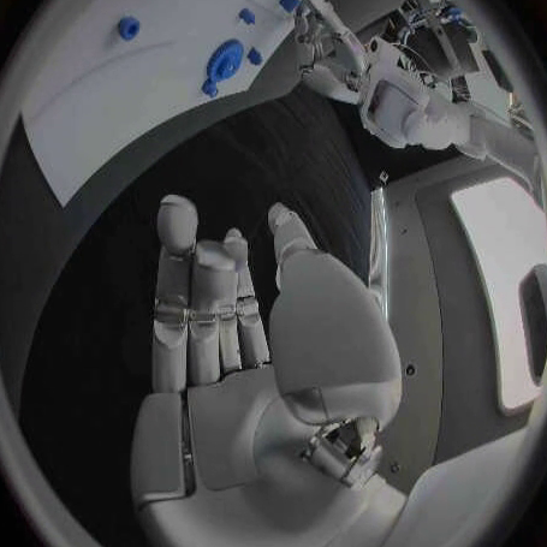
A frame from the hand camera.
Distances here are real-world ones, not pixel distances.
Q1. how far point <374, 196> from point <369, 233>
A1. 0.805 m

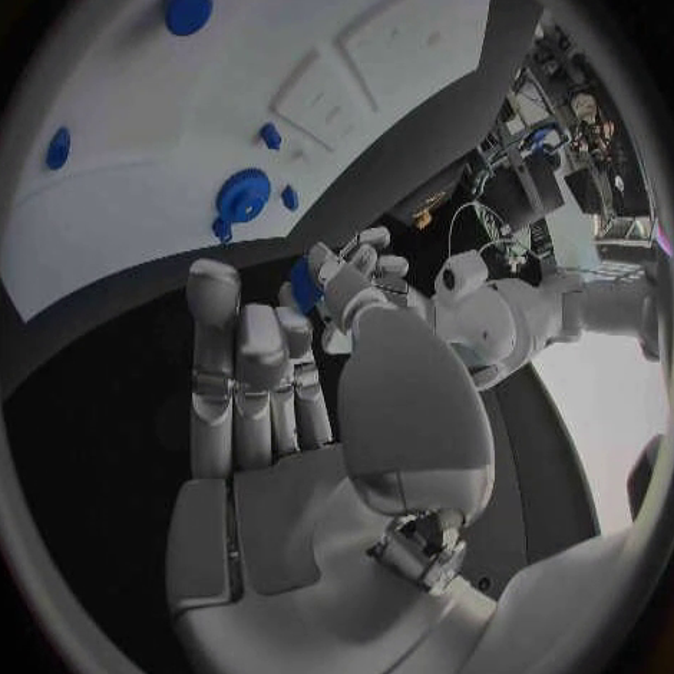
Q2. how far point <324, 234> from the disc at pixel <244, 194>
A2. 0.338 m

